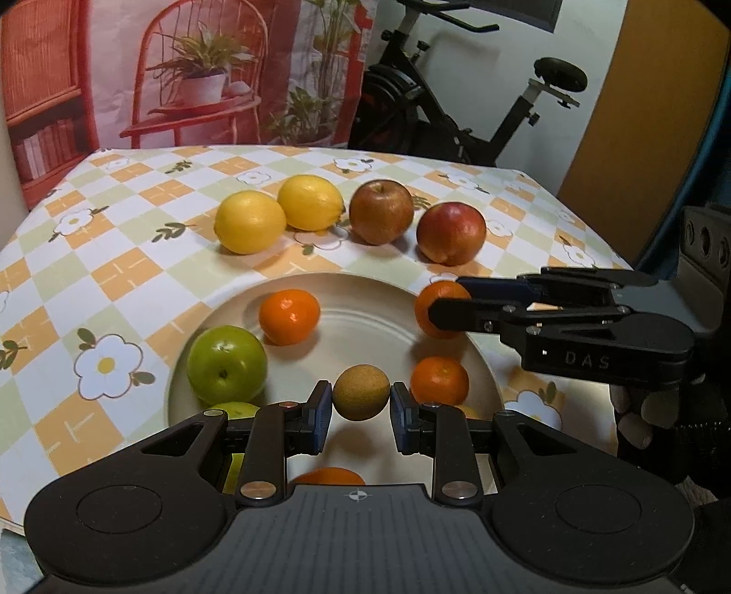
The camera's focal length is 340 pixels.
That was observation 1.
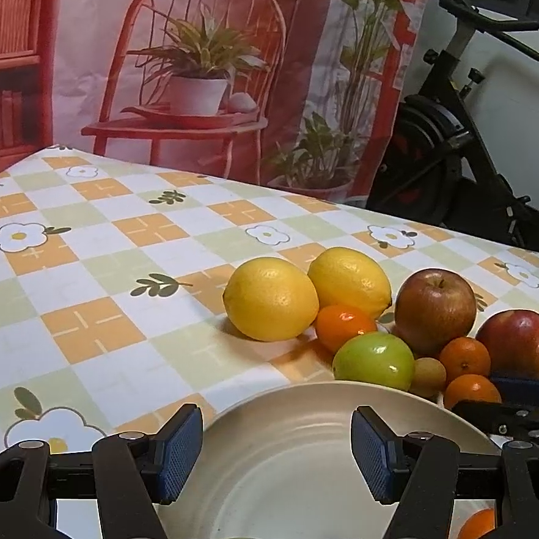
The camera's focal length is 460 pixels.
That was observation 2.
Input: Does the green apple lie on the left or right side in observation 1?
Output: left
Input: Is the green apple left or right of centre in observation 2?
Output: right
